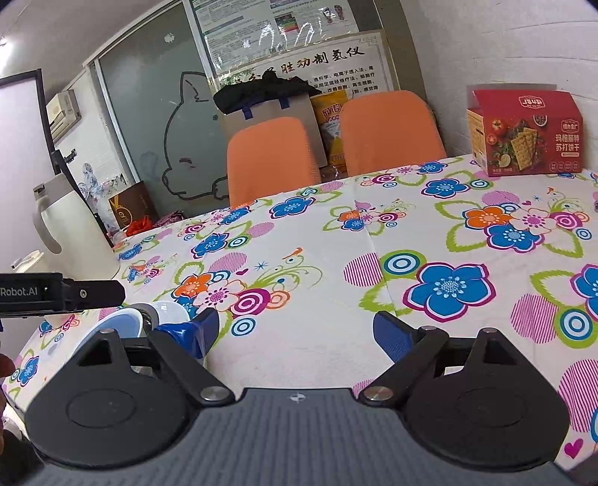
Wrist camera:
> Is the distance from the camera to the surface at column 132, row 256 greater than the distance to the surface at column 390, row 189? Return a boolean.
true
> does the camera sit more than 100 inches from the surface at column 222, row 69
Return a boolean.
false
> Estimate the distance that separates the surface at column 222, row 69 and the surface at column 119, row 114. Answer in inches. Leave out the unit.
32.5
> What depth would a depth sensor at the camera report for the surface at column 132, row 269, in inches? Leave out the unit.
19.7
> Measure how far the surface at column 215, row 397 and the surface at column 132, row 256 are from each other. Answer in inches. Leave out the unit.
25.2
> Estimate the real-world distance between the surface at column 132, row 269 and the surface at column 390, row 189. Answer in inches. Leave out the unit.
20.8
